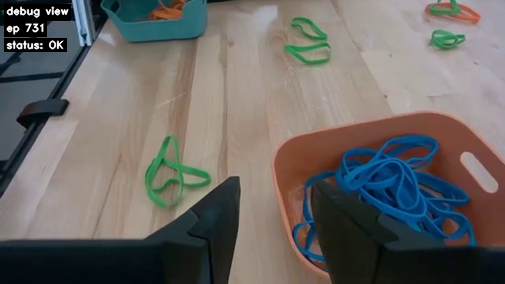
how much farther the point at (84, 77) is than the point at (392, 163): 7 inches
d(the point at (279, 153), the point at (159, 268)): 6 inches
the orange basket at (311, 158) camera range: 9 inches
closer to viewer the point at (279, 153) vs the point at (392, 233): the point at (392, 233)
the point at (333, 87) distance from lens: 12 inches
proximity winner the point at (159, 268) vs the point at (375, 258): the point at (159, 268)
